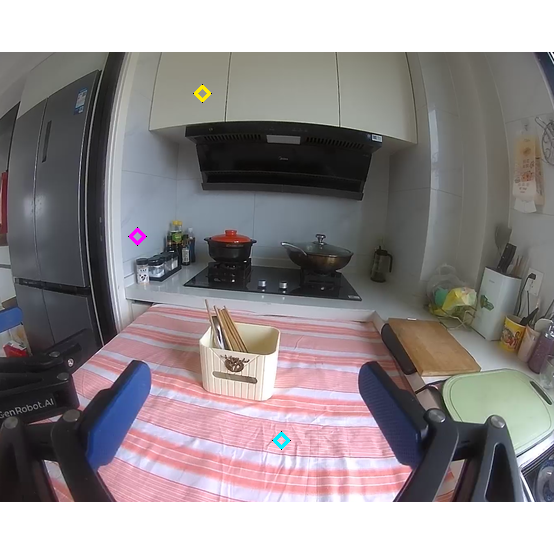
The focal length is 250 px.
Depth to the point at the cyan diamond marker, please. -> About 15.7 inches.
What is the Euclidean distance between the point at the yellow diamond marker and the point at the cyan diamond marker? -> approx 51.5 inches
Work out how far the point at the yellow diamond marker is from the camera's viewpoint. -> Roughly 35.4 inches.
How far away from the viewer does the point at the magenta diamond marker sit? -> It's about 40.2 inches away.
